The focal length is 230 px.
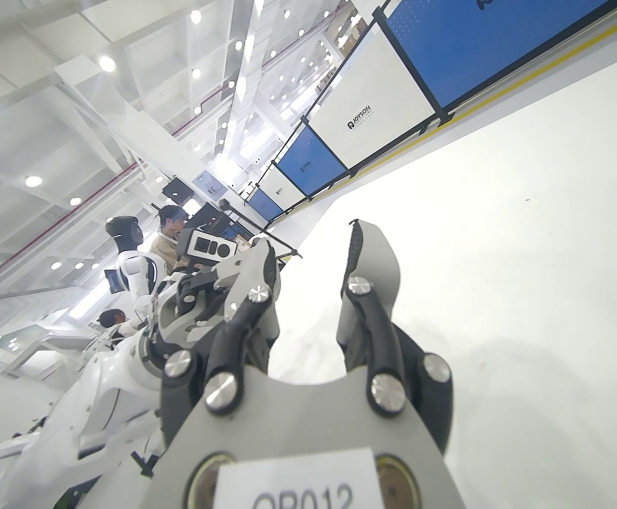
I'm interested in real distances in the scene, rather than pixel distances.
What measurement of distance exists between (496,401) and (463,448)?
0.123ft

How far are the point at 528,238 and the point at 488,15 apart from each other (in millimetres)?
2311

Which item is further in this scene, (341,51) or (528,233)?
(341,51)

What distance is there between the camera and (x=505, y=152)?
30.4 cm

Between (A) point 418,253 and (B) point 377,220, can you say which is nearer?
(A) point 418,253

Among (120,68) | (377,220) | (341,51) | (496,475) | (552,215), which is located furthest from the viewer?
(341,51)

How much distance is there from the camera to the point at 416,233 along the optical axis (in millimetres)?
328

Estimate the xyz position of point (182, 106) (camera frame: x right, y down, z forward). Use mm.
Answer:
(-3886, -4105, 6443)

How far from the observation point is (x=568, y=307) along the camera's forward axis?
152mm

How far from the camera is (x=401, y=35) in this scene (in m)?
1.822

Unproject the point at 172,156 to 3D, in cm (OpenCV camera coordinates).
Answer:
(-308.6, -191.7, 474.6)

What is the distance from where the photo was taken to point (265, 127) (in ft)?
23.287

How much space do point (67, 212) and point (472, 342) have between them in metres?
8.841

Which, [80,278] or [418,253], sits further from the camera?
[80,278]

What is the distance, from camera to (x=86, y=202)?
224.10 inches

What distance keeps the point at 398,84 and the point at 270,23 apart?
6597mm

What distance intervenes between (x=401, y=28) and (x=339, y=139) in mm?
1222

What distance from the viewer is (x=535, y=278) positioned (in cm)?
17.9

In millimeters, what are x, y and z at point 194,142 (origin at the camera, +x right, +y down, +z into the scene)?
(-3781, -3246, 6960)

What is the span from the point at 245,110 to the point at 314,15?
3584 millimetres

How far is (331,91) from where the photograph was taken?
2.463m

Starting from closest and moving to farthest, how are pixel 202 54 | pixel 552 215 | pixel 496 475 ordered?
pixel 496 475, pixel 552 215, pixel 202 54

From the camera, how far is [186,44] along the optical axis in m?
5.476
